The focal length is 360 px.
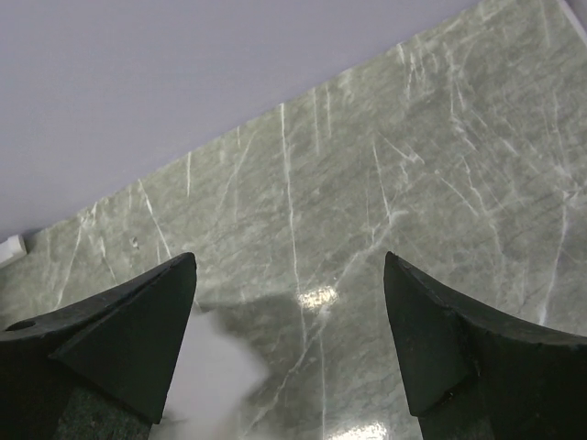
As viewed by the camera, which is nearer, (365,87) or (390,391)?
(390,391)

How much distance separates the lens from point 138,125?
430 mm

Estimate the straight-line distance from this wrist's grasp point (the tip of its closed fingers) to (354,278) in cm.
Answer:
28.0

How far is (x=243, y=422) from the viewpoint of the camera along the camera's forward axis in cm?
43.3

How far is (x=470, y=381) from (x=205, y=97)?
1.375 ft

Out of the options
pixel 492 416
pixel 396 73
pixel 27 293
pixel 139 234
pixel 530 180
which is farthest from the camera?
pixel 27 293

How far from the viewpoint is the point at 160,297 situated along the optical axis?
0.112 metres

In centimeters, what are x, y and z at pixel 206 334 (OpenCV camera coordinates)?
(-12.1, 15.0, 46.4)

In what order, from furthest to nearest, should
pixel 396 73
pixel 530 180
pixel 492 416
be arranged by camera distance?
pixel 396 73 > pixel 530 180 > pixel 492 416

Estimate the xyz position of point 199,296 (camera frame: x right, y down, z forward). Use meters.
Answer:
(-0.134, 0.104, 0.476)

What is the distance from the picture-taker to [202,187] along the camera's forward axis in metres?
0.498

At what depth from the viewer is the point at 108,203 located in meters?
0.547

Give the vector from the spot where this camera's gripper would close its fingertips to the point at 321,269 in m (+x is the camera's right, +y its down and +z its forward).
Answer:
(0.030, 0.043, 0.280)

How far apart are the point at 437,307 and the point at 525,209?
1.138 ft

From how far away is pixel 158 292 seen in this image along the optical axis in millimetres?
111

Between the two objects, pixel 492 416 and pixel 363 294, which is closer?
pixel 492 416

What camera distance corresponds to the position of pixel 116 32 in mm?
308

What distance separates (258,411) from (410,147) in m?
0.361

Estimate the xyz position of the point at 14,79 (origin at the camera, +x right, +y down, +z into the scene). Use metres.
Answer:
(-0.255, -0.124, 0.318)

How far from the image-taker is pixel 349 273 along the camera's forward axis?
419mm

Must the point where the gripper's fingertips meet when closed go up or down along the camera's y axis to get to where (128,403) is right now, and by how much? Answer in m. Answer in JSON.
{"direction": "down", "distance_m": 0.030}

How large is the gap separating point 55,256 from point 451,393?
644 millimetres

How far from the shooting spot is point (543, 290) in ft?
1.170

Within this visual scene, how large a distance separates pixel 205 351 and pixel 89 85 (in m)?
0.333

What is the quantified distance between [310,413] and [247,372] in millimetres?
90

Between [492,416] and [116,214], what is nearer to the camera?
[492,416]

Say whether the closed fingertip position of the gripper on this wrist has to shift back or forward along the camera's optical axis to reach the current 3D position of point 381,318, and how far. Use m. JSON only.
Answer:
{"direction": "forward", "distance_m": 0.252}
